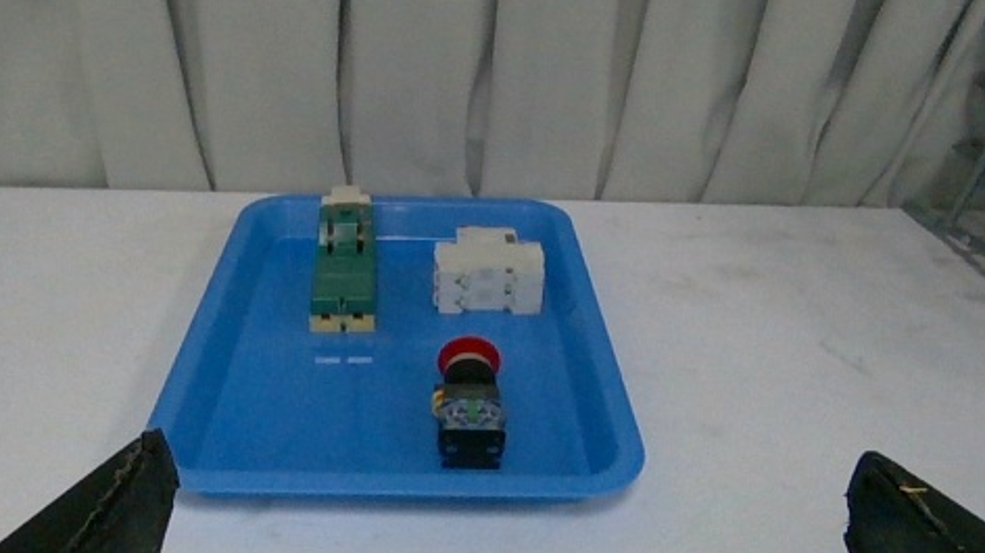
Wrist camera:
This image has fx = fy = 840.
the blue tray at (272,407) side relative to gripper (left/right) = left
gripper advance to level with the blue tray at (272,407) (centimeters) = 32.0
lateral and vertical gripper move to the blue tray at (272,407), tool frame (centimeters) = left by 10.0, down by 25.8
